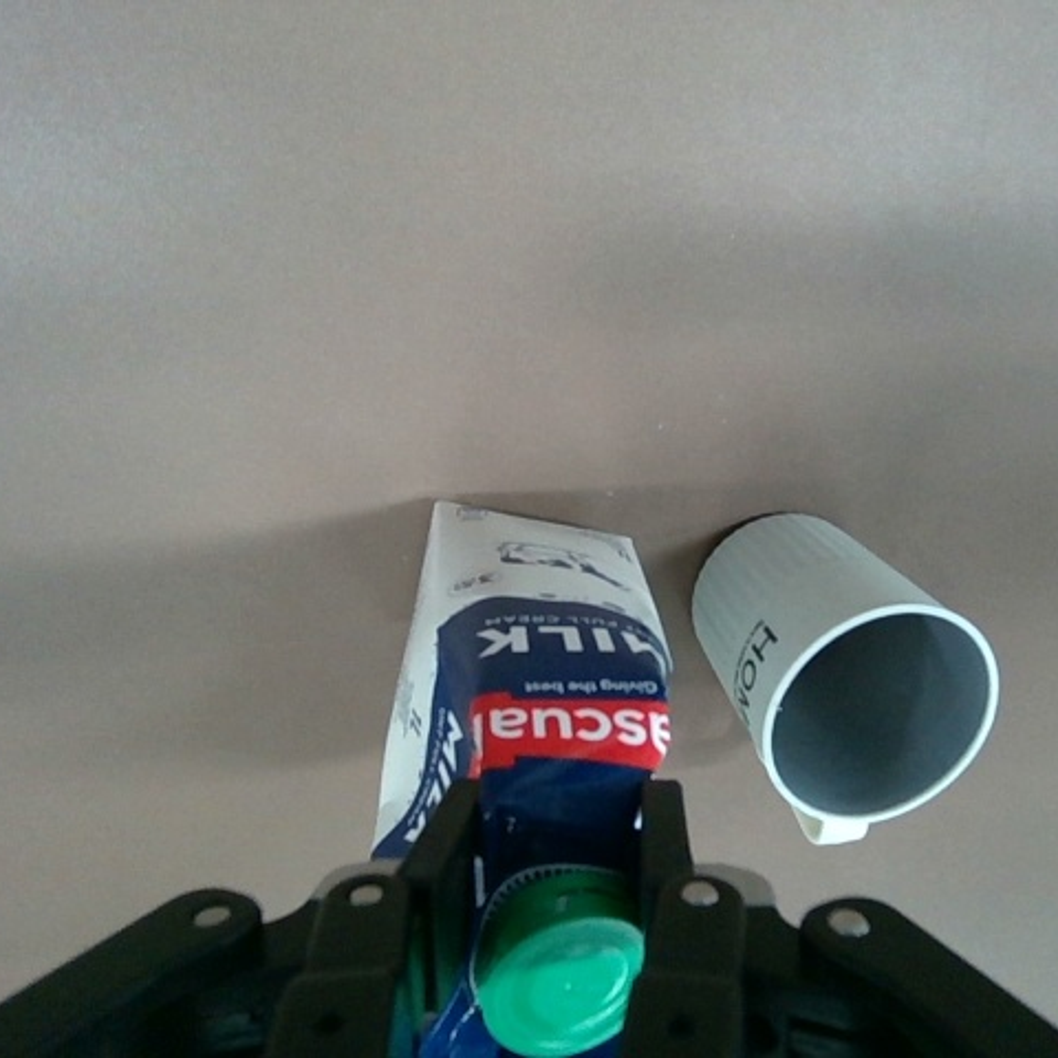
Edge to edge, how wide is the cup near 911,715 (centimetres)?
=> approximately 7.5cm
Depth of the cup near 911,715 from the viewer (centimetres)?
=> approximately 31.8cm
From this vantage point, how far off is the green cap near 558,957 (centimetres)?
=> approximately 13.5cm
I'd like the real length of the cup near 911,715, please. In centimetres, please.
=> approximately 11.8cm
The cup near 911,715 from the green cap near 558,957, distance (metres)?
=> approximately 0.219m
